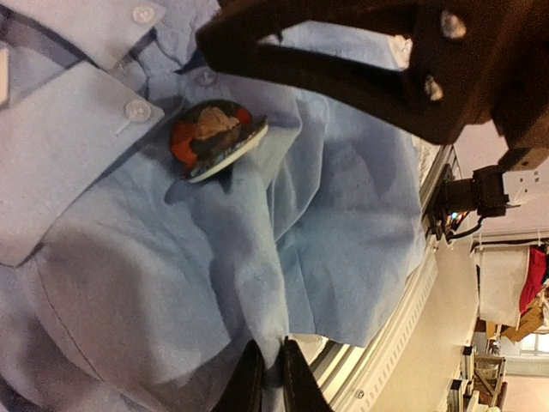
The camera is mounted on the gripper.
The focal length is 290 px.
Of the point at (210, 22) and the brooch at (215, 138), the one in front from the camera's view is the point at (210, 22).
Looking at the point at (184, 57) and the point at (222, 155), what sits nearer the lens is the point at (222, 155).
The point at (214, 249) is at a depth of 112 millimetres.
The point at (81, 35) appears at a camera distance of 99 millimetres.
